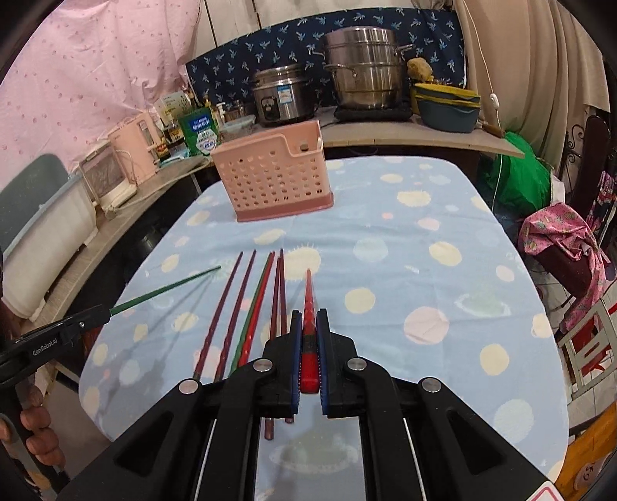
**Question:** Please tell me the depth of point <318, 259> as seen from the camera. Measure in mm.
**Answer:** Point <318, 259> sits about 322 millimeters away.

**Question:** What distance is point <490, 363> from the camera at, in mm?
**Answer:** 162 millimeters or so.

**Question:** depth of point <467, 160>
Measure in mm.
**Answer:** I'd say 628 millimeters.

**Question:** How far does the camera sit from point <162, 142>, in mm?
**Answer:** Around 920 millimeters.

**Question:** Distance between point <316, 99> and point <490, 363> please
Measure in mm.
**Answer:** I get 1278 millimeters.

